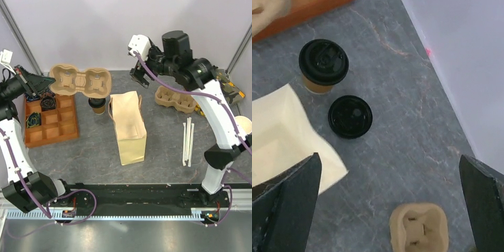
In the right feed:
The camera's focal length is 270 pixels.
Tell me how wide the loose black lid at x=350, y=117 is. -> about 3.6 inches
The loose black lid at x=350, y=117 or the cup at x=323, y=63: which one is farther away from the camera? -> the loose black lid
